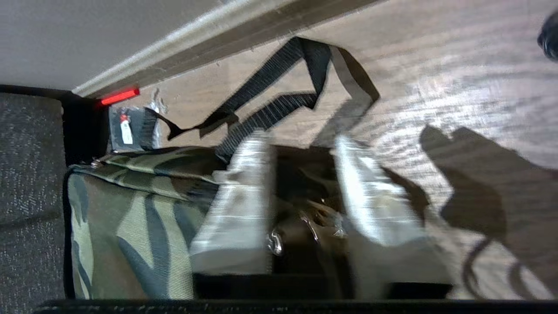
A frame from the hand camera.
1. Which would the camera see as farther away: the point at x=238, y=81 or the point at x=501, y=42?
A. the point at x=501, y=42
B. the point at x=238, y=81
B.
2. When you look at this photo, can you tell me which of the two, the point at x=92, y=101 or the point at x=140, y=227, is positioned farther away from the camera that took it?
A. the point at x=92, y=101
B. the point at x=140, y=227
A.
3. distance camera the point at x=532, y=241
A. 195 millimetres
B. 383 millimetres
A.
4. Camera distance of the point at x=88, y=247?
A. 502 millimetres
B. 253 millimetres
B.
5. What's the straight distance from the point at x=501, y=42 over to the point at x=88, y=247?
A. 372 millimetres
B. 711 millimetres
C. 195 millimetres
A.
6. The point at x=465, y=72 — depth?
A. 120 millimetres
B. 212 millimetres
B.
